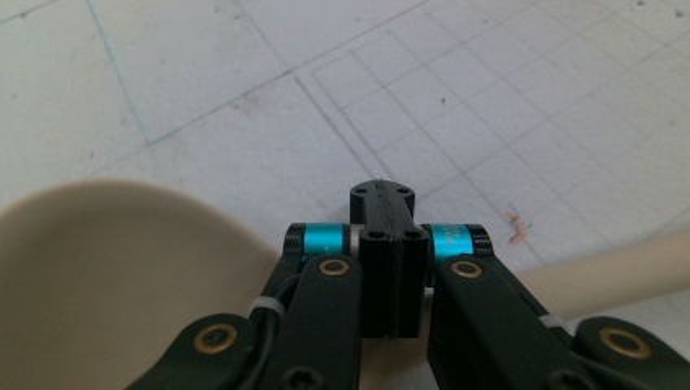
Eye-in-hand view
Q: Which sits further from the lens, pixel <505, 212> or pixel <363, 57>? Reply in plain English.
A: When pixel <363, 57> and pixel <505, 212> are compared by camera distance, the farther is pixel <363, 57>.
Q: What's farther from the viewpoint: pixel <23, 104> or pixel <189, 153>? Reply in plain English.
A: In this photo, of pixel <23, 104> and pixel <189, 153>, the more distant one is pixel <23, 104>.
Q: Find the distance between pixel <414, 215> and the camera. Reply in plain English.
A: The depth of pixel <414, 215> is 10.6 centimeters.
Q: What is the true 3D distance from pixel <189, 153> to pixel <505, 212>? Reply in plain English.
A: Pixel <189, 153> and pixel <505, 212> are 11.1 centimeters apart.
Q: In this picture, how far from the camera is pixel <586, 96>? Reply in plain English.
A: From where the picture was taken, pixel <586, 96> is about 12.7 centimeters away.
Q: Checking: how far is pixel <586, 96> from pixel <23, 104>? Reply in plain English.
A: The estimated distance from pixel <23, 104> to pixel <586, 96> is 22.7 centimeters.
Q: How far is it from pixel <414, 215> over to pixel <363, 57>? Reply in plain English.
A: Pixel <363, 57> lies at a distance from pixel <414, 215> of about 7.4 centimeters.
